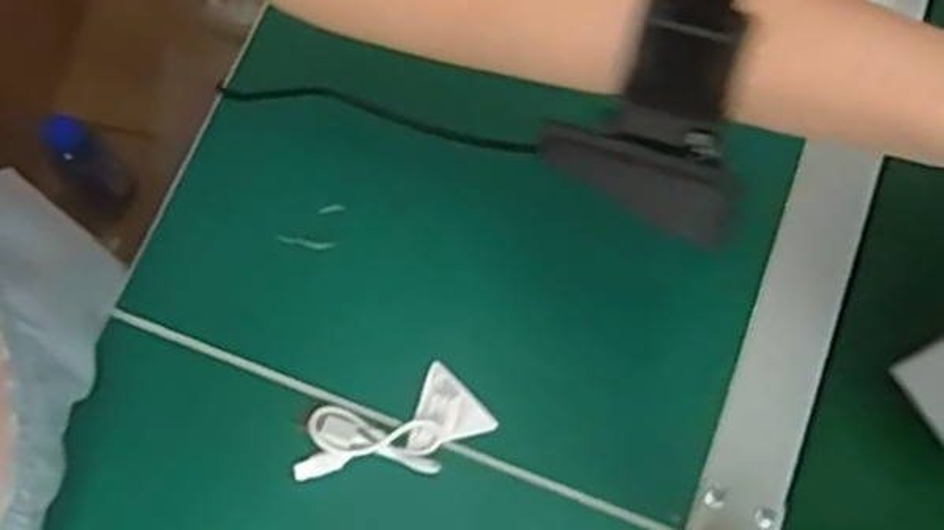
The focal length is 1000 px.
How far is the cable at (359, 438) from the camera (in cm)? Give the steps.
Edges: (292, 475), (480, 401)
Real size: about 9.6 cm
Size in pixels = sqrt((480 - 292)^2 + (475 - 401)^2) = 202 px
Distance from the camera = focal length * real size / size in pixels = 1000 * 9.6 / 202 = 47.5 cm
